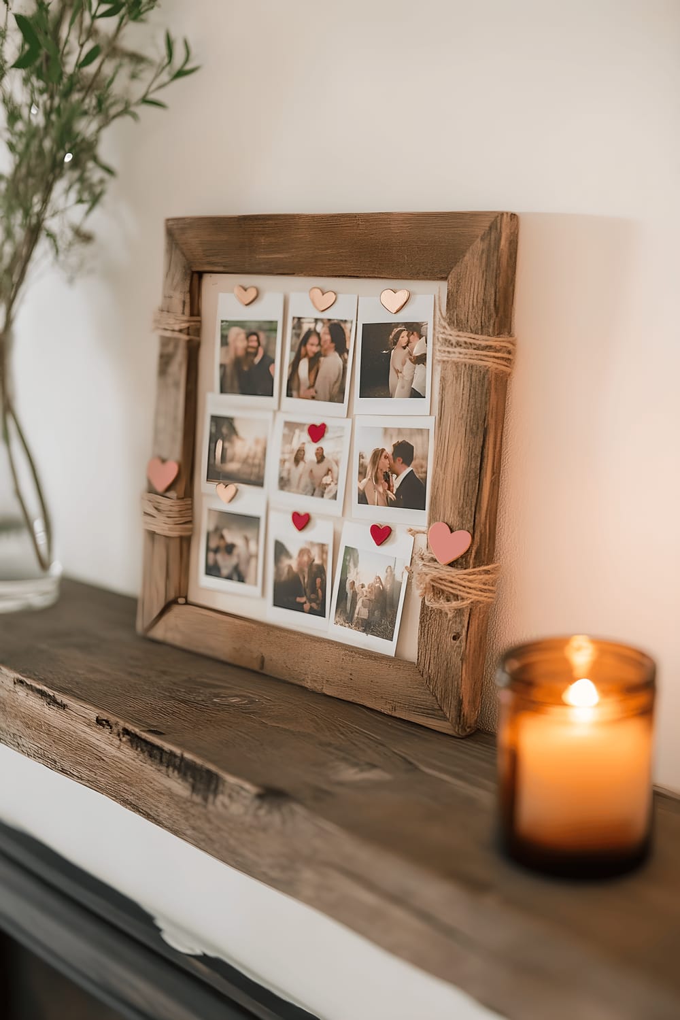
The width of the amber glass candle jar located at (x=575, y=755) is 2.9 inches.
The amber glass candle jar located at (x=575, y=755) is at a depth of 26.1 inches.
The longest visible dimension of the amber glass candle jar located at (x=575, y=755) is 4.6 inches.
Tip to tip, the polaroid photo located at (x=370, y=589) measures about 2.9 inches.
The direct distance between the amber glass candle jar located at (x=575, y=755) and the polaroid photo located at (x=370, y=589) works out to 8.3 inches.
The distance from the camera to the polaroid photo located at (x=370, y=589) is 32.9 inches.
